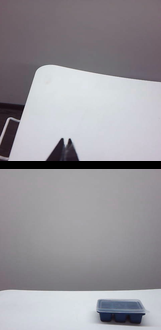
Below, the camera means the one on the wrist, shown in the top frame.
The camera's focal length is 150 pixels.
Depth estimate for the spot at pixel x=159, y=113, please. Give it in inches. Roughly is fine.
It's 15 in away.
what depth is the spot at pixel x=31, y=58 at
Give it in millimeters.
Its depth is about 849 mm.
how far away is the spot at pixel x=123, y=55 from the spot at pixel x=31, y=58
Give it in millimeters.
I'd say 509 mm.
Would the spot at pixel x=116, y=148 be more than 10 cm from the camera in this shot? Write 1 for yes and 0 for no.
1
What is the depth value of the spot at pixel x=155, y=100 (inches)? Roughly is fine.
The spot at pixel x=155, y=100 sits about 16 in away.
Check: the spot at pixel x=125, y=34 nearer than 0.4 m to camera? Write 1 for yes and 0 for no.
0
